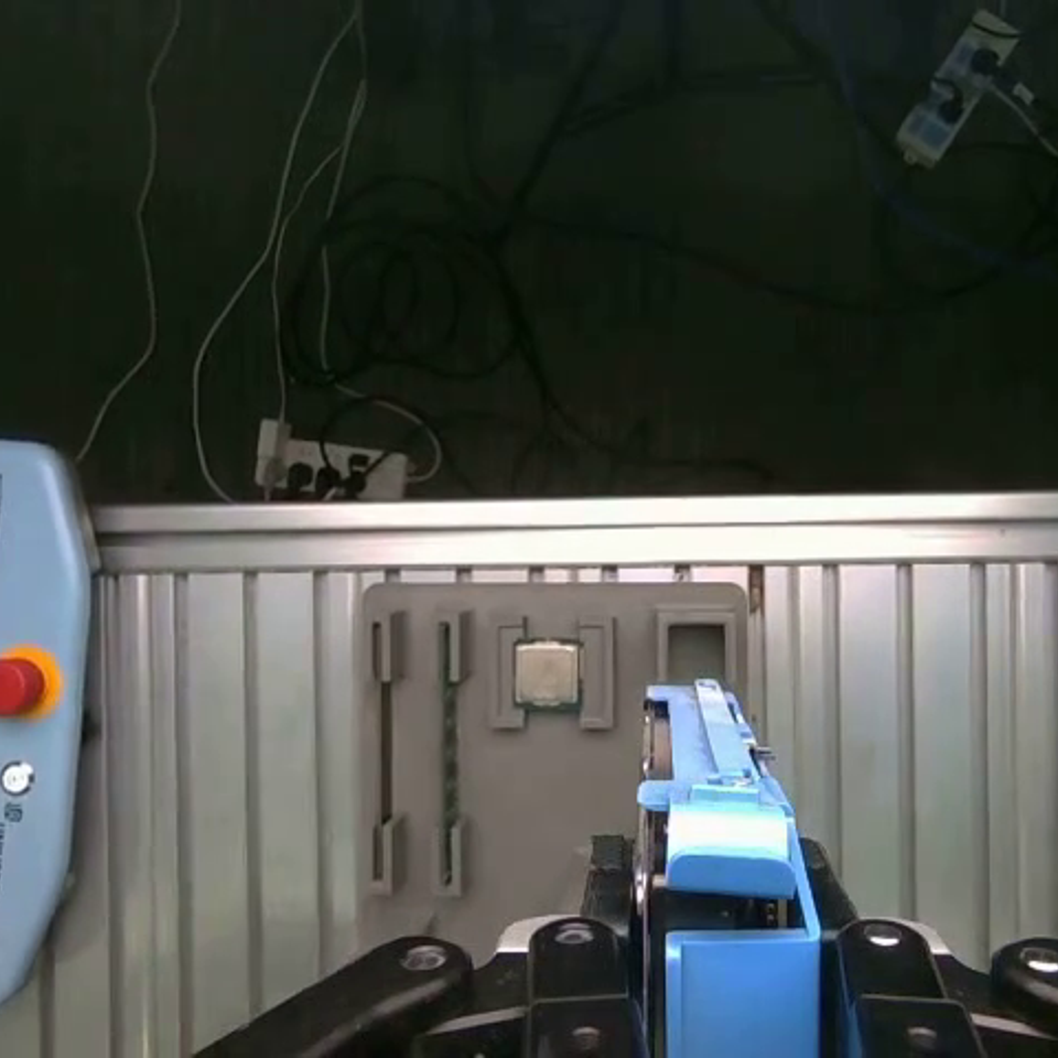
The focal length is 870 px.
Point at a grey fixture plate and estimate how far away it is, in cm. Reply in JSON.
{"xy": [481, 862], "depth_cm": 46.7}
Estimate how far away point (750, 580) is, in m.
0.48
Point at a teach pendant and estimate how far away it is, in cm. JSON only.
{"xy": [5, 752], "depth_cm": 44.7}
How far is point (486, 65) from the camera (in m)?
1.31
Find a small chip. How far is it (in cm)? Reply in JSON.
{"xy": [547, 668], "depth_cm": 45.6}
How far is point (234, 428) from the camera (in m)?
1.33
